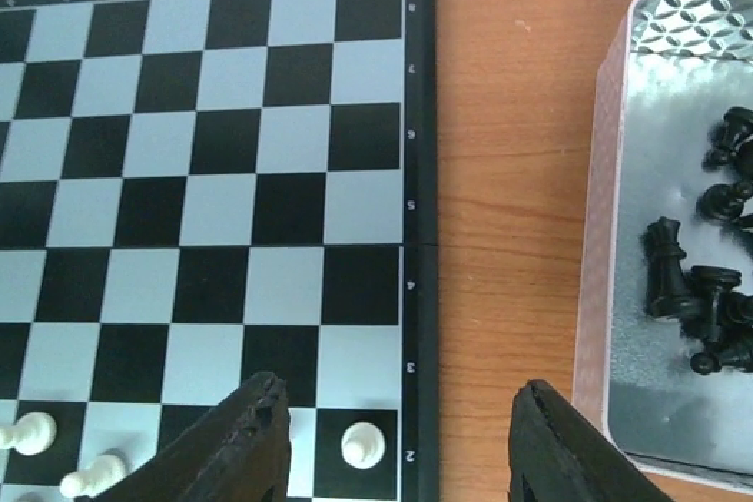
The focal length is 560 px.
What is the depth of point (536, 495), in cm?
8.0
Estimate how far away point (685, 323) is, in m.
0.218
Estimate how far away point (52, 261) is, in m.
0.245
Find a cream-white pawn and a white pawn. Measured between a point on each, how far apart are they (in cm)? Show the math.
Cream-white pawn: pixel (364, 441), depth: about 20.1 cm
White pawn: pixel (33, 434), depth: about 21.9 cm
Offset in the image plane: about 13.2 cm
Depth offset = 21.9 - 20.1 = 1.8 cm
Distance = sqrt(offset in the image plane^2 + depth offset^2) = sqrt(13.2^2 + 1.8^2) = 13.3 cm
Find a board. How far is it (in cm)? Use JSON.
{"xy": [189, 162], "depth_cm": 25.1}
